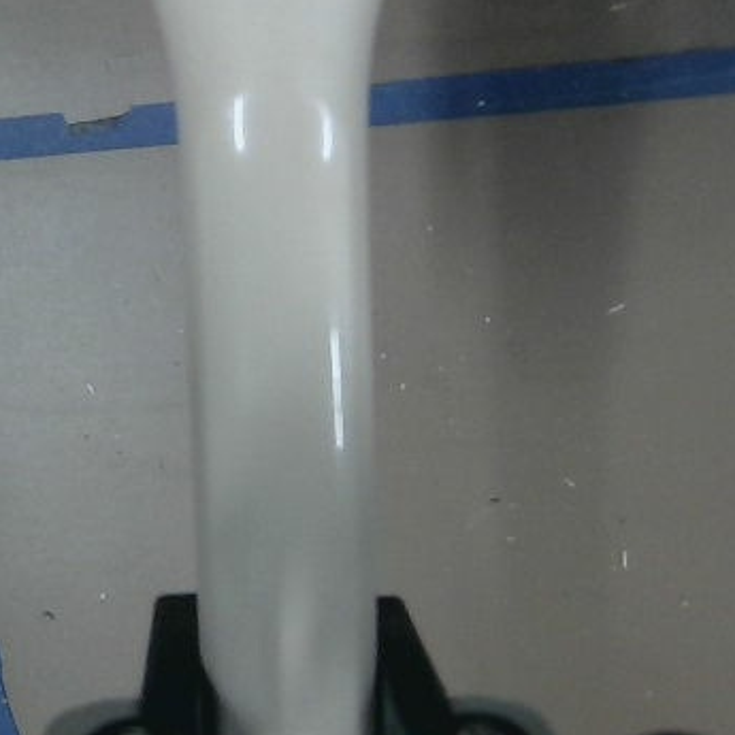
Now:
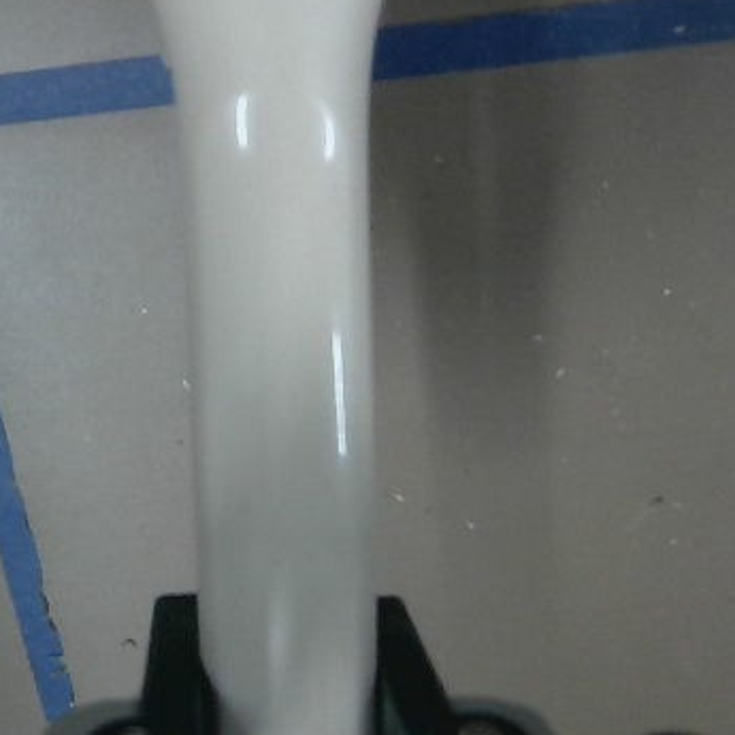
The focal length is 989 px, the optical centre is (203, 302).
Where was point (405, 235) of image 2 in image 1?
hidden
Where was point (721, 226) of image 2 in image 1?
[528, 265]
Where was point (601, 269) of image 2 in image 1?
[432, 298]
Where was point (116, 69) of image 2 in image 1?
[27, 123]
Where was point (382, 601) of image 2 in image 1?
on the gripper
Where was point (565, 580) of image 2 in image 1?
[421, 569]
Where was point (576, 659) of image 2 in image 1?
[435, 641]
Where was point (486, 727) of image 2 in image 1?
on the gripper
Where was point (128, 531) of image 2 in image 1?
[46, 515]
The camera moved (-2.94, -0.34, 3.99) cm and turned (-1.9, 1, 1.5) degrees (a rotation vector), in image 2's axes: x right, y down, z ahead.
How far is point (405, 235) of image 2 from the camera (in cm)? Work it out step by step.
In image 1: hidden, so can't triangulate
Estimated depth ≈ 20.0 cm
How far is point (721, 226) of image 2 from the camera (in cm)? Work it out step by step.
In image 1: (528, 265)
Lens distortion: small
Without the rotation = (528, 265) rotated by (1.9, -1, -1.5) degrees = (508, 224)
Disparity in x = 508 − 721 = -213 px
Pixels from centre = 508 − 203 = 305 px
Depth = (focal length × move right − pixels from centre × move ahead) / disparity = (989 × (-2.94) − 305 × 3.99) / (-213) = (-2907.66 − 1216.95) / (-213) = -4124.61 / (-213) = 19.4 cm
